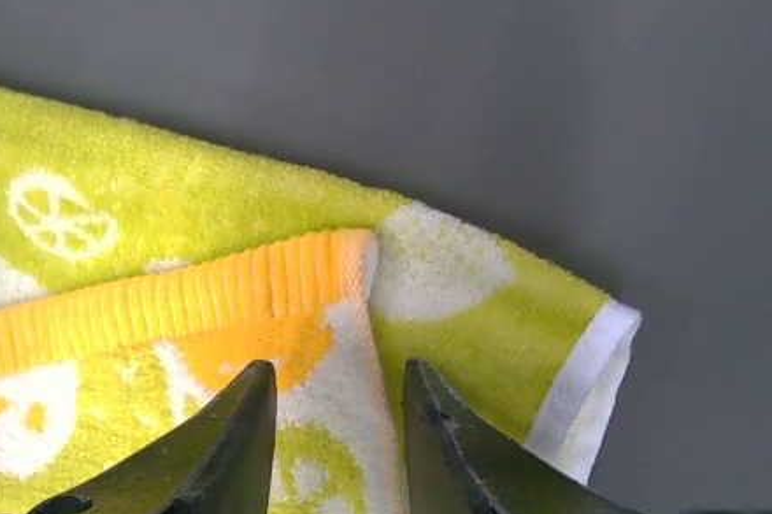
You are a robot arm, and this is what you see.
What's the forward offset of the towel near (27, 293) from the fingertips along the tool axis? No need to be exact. 4 cm
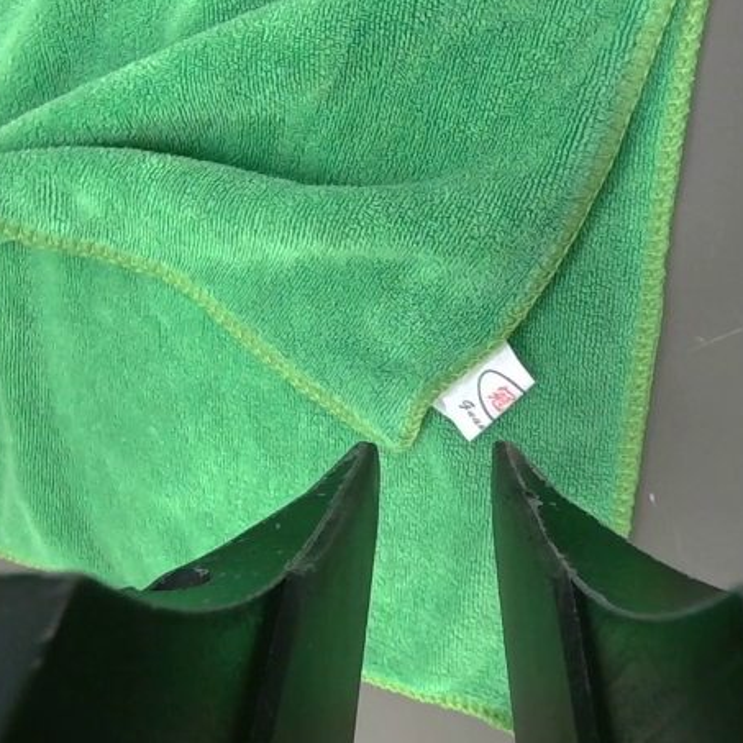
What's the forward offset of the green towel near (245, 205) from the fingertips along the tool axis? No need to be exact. 6 cm
